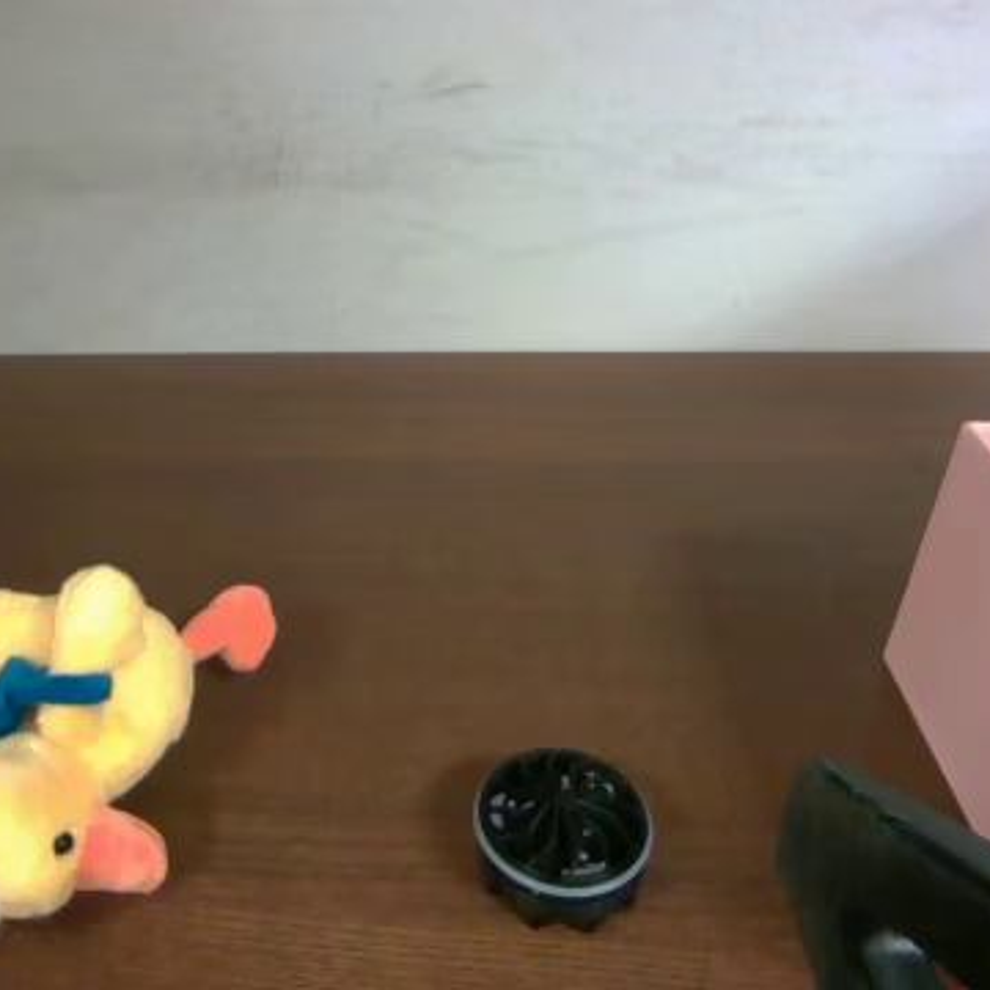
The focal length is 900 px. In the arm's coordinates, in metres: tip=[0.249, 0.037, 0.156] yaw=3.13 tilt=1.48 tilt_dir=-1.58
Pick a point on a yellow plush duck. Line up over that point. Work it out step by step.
Yellow plush duck: pixel (83, 655)
Spot straight below the gripper: below the image
Error right in the image ≈ -0.093 m
Error up in the image ≈ 0.146 m
Image right, in the arm's axes = (cos(yaw), sin(yaw)) = (cos(3.13), sin(3.13)) = (-1.000, 0.012)
Image up, in the arm's axes = (-sin(yaw), cos(yaw)) = (-0.012, -1.000)
Move = error right × image right + error up × image up = -0.093 × (-1.000, 0.012) + 0.146 × (-0.012, -1.000) = (0.091, -0.147) m
Target = tip + move = (0.249, 0.037) + (0.091, -0.147) = (0.340, -0.110) m
Distance to move = √(0.091² + (-0.147)²) = 0.173 m
Lined up already (within 0.02 m)? 0.173 ≥ 0.02, so no
